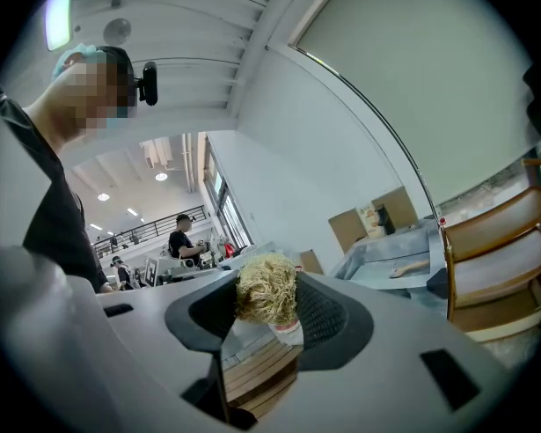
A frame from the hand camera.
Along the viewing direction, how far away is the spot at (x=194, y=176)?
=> ~661 cm
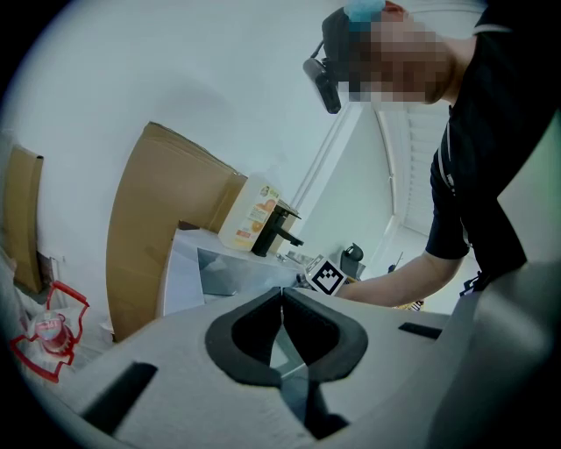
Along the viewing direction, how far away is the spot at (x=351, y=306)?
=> ~6 cm
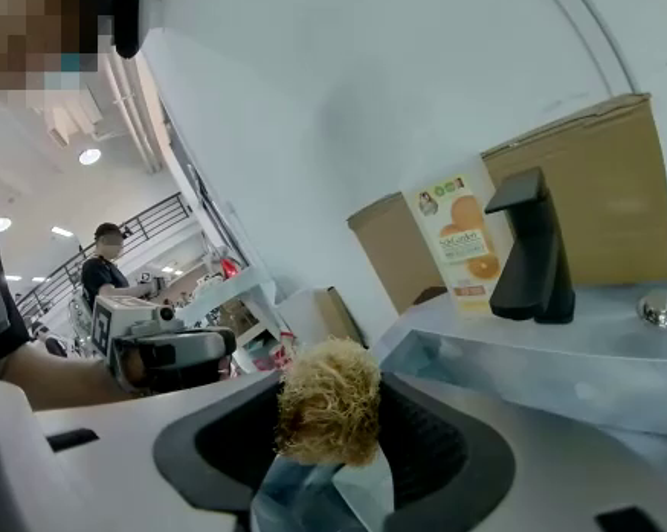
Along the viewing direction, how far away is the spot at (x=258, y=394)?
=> ~7 cm
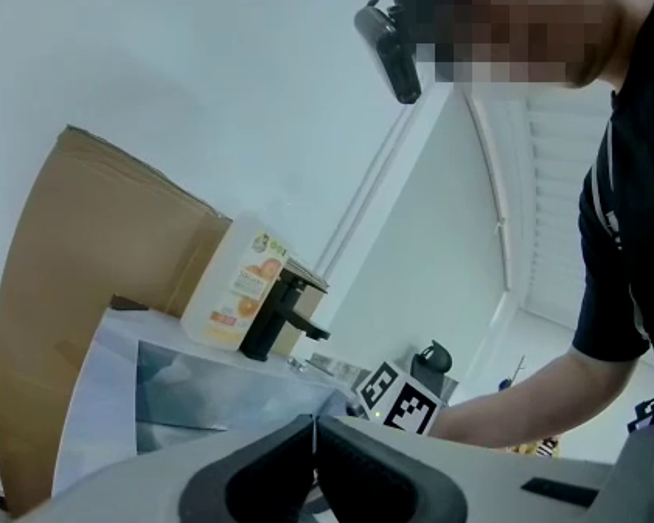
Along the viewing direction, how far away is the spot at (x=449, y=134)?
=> ~126 cm
